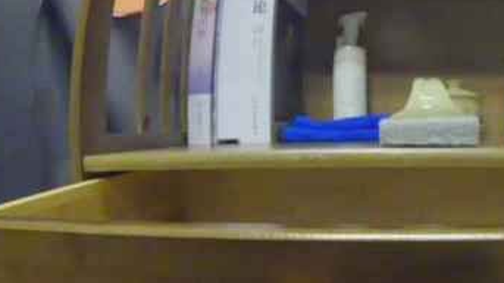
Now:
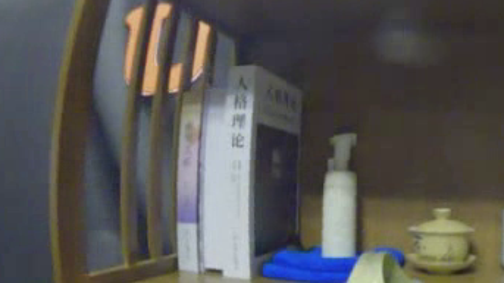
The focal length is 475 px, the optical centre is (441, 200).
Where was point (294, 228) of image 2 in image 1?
[301, 105]
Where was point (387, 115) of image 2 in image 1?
[390, 1]
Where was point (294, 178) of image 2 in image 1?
[302, 56]
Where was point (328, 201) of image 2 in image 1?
[339, 74]
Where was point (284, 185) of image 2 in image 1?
[294, 60]
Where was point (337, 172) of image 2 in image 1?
[347, 47]
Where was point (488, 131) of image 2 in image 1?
[490, 14]
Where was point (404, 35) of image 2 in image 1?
out of view
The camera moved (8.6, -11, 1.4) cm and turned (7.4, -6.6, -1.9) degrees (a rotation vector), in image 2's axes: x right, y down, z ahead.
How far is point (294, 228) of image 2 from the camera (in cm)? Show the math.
Match in image 1: (301, 105)
Lens distortion: too large to triangulate
Estimated depth ≈ 62.4 cm
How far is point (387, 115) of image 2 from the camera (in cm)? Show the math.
Match in image 1: (390, 1)
Lens distortion: too large to triangulate
Estimated depth ≈ 63.4 cm
